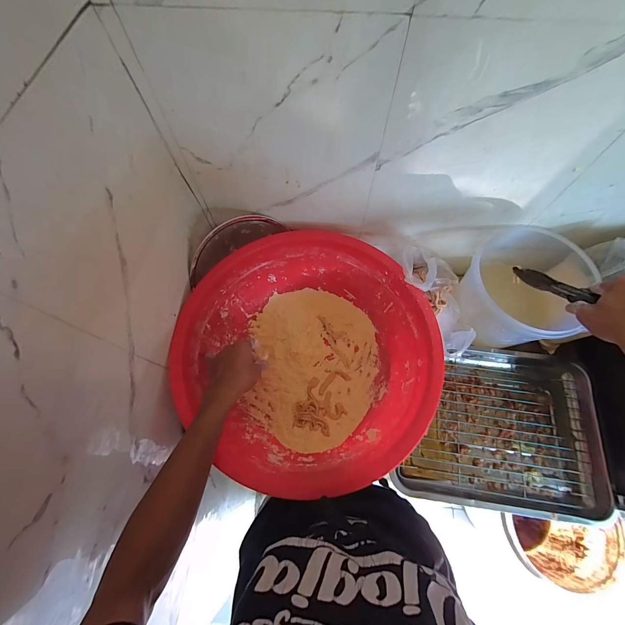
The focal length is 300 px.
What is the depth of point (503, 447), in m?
0.555
